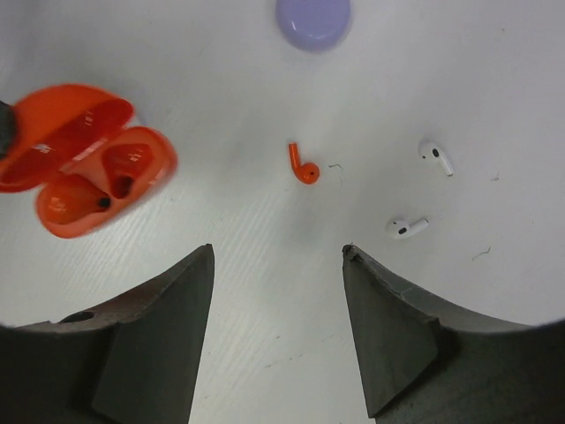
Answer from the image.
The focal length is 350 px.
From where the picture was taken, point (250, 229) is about 0.253 m away.
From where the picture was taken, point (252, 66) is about 0.239 m away.
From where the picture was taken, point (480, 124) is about 0.255 m away.
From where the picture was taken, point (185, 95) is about 0.238 m away.
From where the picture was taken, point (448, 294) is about 0.270 m away.
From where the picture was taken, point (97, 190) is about 0.115 m away.
